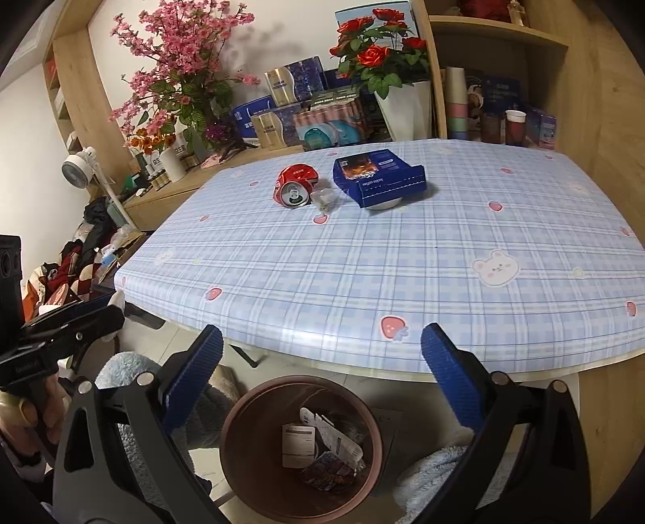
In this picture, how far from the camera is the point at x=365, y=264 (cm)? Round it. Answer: 31 centimeters from the camera.
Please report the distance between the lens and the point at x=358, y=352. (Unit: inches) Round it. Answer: Close to 9 inches.
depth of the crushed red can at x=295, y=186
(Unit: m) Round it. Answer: It's about 0.43 meters away.
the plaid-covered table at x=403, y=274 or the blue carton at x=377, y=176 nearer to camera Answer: Looks like the plaid-covered table.
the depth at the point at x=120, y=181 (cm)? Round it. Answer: It's roughly 141 centimeters from the lens.
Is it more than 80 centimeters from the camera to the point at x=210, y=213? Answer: No.
